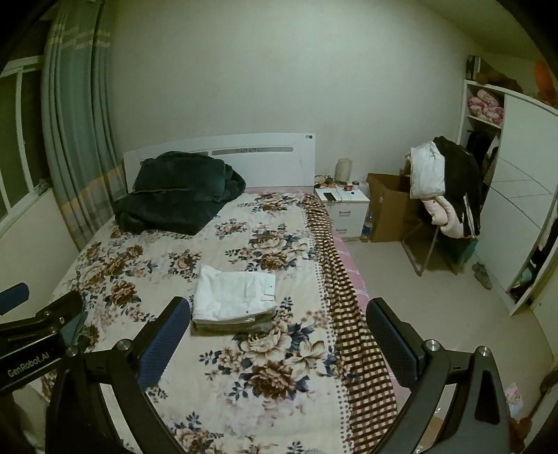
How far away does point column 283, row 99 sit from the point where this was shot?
5.1 feet from the camera.

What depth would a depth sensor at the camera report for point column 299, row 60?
Close to 4.4 feet.

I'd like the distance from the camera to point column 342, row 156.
Depth: 6.1 feet.

